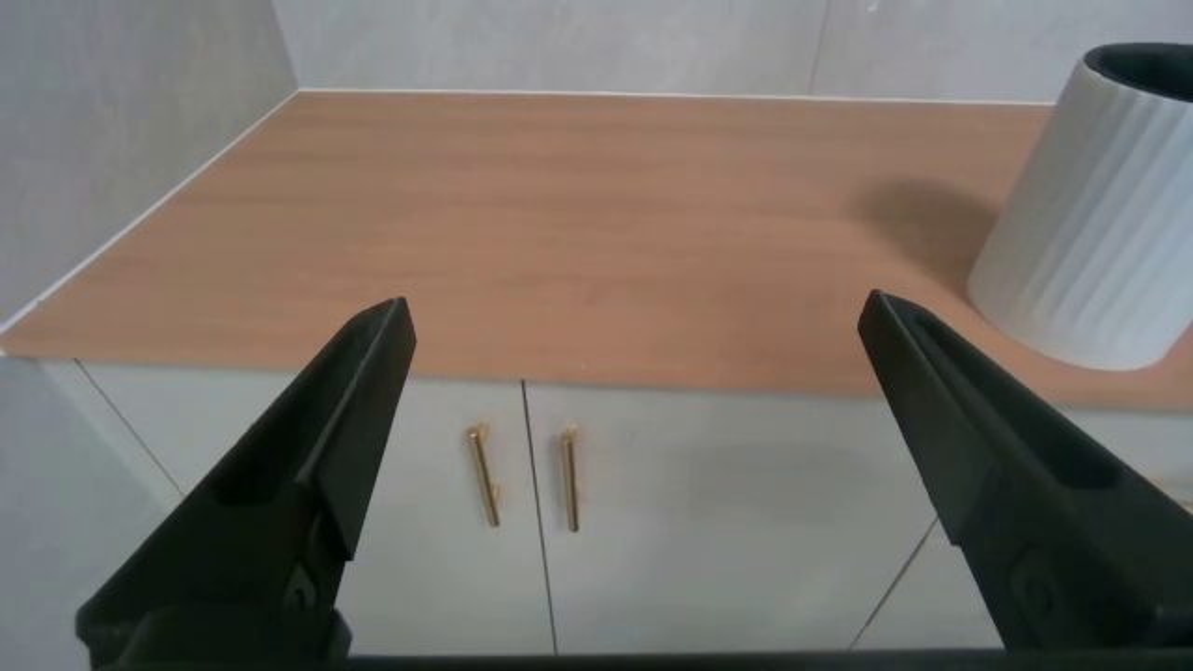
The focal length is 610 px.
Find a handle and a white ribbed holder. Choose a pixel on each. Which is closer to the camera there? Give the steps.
Handle: at (478, 431), depth ≈ 51.6 cm
White ribbed holder: at (1083, 269), depth ≈ 42.5 cm
Comparison: 42.5 < 51.6
Answer: white ribbed holder
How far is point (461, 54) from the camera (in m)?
0.89
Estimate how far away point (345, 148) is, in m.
0.76
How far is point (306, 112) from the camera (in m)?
0.86
